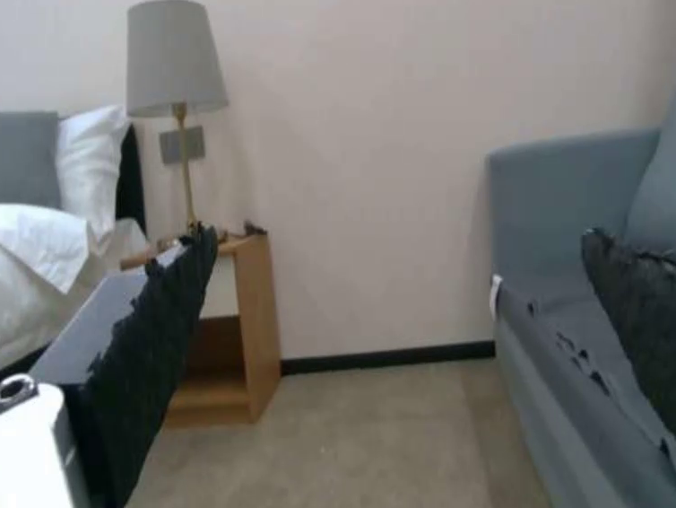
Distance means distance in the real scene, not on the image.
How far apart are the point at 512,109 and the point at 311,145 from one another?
737 millimetres

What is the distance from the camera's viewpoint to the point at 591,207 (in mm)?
1330

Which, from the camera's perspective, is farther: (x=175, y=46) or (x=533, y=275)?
(x=175, y=46)

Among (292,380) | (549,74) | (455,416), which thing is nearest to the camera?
(455,416)

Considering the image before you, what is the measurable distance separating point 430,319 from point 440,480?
63.5cm

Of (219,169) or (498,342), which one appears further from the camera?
(219,169)

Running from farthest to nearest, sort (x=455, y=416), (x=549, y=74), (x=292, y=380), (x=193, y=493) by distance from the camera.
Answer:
(x=292, y=380) → (x=549, y=74) → (x=455, y=416) → (x=193, y=493)

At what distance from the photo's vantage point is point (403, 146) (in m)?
1.594

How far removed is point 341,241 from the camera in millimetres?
1672

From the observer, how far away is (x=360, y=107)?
160.7 cm

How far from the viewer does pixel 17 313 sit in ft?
3.567

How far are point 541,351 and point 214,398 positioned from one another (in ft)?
3.431

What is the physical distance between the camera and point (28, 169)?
4.599 ft

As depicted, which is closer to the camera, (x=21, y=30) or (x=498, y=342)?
(x=498, y=342)

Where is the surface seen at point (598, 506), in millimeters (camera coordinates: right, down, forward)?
(357, 259, 579)

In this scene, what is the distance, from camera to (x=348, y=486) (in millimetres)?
1086

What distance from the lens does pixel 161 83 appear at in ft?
4.509

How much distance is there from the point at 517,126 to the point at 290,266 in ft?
3.038

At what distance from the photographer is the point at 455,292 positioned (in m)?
1.613

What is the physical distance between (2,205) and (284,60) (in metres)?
0.932

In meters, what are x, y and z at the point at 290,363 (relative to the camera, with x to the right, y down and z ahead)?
(-0.186, 0.322, 1.742)

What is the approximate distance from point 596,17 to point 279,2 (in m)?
1.115

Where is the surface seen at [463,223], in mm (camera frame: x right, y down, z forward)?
(466, -85, 1583)
